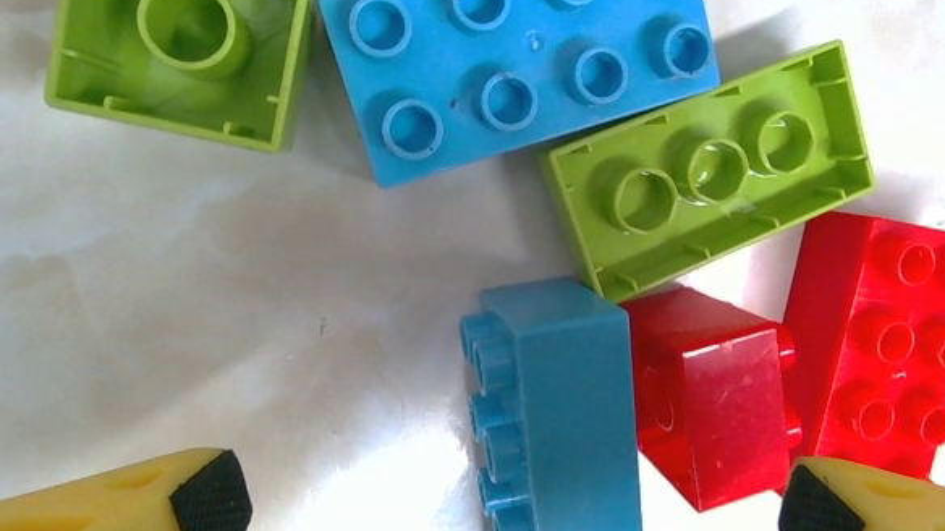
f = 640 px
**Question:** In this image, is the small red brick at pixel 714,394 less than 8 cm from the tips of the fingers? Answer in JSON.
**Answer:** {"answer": true}

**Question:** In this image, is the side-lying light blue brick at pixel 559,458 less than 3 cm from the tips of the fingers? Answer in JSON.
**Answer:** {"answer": true}

